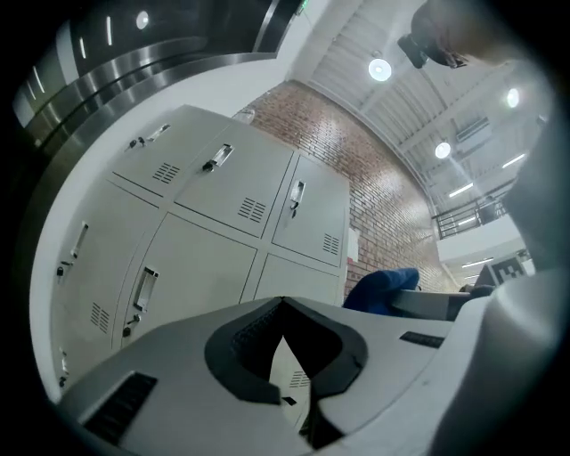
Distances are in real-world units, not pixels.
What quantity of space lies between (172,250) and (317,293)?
15.88 inches

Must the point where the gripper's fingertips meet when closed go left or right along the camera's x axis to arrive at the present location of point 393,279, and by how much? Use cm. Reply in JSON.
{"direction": "right", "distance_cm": 10.9}

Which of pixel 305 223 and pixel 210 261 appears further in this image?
pixel 305 223

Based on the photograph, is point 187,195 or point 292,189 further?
point 292,189

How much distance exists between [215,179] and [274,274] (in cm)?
31.8

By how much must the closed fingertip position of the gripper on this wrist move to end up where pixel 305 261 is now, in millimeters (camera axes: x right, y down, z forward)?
(51, 46, 278)

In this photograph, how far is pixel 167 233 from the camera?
264mm

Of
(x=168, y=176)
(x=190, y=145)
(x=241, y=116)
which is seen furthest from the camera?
(x=241, y=116)

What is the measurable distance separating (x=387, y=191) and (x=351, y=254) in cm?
149.9

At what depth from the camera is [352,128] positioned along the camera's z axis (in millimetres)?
2118

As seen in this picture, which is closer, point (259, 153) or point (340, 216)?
point (259, 153)

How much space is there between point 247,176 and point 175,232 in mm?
258

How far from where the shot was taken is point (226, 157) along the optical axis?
1.288 feet

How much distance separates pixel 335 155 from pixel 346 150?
0.393 meters

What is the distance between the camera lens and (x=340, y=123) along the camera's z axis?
1.970 meters

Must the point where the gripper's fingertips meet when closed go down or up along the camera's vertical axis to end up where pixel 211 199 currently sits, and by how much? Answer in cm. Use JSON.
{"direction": "up", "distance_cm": 13.1}

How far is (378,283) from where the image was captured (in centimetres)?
12.2

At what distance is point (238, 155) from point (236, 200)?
17.9 centimetres

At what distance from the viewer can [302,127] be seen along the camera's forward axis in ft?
4.524

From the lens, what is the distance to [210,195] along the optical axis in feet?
1.104

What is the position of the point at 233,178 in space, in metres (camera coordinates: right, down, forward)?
(-0.155, -0.150, 0.380)

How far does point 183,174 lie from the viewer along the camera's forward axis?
1.046 ft

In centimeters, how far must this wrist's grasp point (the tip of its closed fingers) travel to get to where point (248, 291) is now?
23.8

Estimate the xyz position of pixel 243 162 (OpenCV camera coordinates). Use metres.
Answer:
(-0.138, -0.218, 0.412)

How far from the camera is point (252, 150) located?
442 millimetres

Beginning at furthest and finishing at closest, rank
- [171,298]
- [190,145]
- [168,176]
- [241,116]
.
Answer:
[241,116], [190,145], [168,176], [171,298]

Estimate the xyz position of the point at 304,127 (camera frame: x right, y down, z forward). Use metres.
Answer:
(0.232, -1.210, 1.395)
